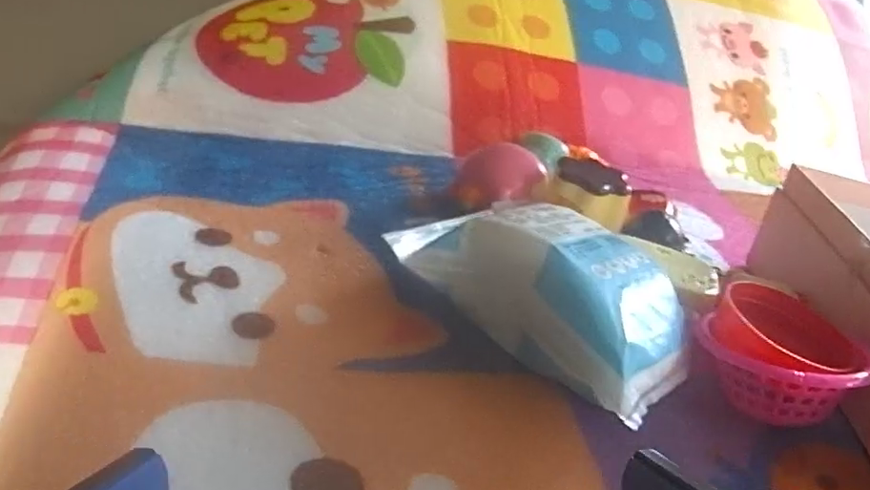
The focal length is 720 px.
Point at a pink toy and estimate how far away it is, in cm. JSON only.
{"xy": [503, 170], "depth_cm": 35.0}
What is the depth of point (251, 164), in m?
0.384
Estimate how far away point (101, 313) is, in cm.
25.8
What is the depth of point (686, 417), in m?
0.263
